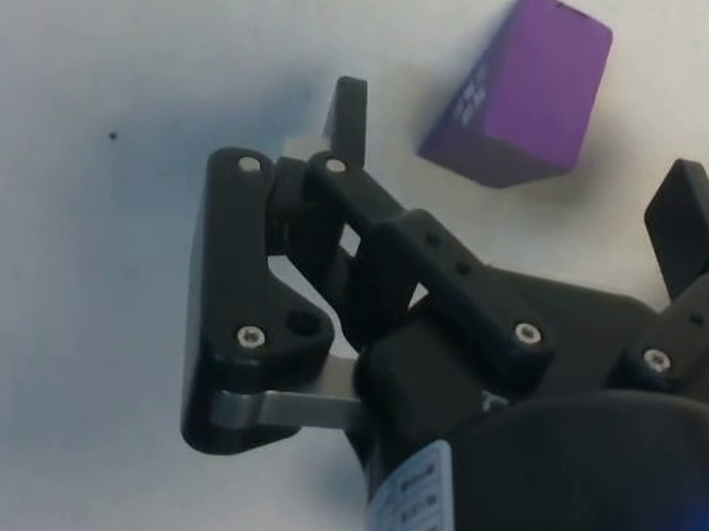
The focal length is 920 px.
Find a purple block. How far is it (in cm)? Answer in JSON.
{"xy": [513, 127], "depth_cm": 23.6}
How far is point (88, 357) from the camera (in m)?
0.327
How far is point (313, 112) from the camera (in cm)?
26.4
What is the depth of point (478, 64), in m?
0.253
